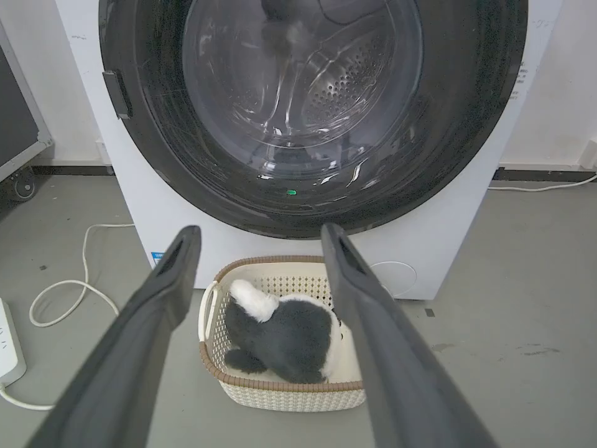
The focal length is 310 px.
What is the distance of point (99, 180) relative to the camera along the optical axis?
109.3cm

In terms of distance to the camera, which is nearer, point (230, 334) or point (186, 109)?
point (186, 109)

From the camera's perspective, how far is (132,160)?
464 millimetres

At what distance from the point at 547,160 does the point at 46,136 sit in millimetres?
1736

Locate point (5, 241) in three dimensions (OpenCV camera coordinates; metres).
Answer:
(-0.894, 0.054, 0.829)

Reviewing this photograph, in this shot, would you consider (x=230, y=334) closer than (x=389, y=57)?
No

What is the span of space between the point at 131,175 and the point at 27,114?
2.704 ft

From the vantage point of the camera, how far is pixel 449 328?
0.66m

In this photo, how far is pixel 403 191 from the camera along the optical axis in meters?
0.44

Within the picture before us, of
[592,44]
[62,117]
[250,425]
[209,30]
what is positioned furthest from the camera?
[62,117]

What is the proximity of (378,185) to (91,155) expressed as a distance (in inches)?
44.21

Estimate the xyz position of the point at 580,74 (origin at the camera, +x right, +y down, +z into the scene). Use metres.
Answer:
(0.793, -0.421, 0.874)

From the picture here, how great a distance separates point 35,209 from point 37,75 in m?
0.45

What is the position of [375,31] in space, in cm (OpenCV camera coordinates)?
(9.5, -23.9, 37.7)

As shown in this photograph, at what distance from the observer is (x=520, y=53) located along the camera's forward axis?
0.32 meters

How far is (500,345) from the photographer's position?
24.71 inches

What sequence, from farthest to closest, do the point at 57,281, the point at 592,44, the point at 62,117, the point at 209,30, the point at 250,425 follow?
the point at 62,117 > the point at 592,44 > the point at 57,281 > the point at 250,425 > the point at 209,30

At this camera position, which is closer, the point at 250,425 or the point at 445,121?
the point at 445,121

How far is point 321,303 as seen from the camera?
0.55m

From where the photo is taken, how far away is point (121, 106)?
0.38 meters

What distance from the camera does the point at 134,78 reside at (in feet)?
1.20

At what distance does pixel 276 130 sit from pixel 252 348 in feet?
1.22

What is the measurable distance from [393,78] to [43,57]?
1.08m
